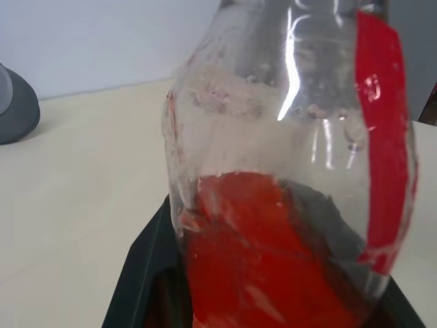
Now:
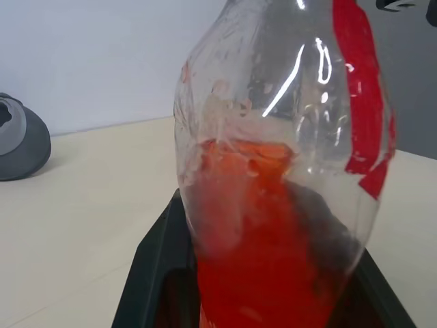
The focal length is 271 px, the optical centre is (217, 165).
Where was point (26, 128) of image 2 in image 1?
[13, 94]
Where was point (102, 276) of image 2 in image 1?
[102, 229]
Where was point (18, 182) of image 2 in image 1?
[10, 148]
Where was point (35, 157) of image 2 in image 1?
[24, 122]
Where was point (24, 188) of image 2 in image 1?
[16, 154]
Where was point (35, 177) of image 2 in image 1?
[25, 142]
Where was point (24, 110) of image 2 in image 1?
[8, 74]
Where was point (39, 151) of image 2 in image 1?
[28, 116]
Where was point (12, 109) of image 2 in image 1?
out of view
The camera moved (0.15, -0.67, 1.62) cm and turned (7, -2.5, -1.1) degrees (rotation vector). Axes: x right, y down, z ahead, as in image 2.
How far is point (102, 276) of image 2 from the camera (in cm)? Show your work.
Match in image 1: (102, 229)
Lens distortion: small
Corrected for the turn = (102, 229) rotated by (-7, 2.5, 1.1) degrees = (110, 261)
Shift in y = 261 - 276 = -15 px
Pixels from centre = 261 - 165 = 96 px
Depth = (focal length × move down - pixels from centre × move ahead) / shift = (271 × (-0.67) - 96 × 1.62) / (-15) = (-181.57 - 155.52) / (-15) = -337.09 / (-15) = 22.5 cm
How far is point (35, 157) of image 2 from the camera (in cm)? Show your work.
Match in image 1: (24, 122)
Lens distortion: small
Corrected for the turn = (24, 122) rotated by (-7, 2.5, 1.1) degrees = (44, 153)
Shift in x = 44 - 35 = 9 px, too small to triangulate
Depth ≈ 37.6 cm
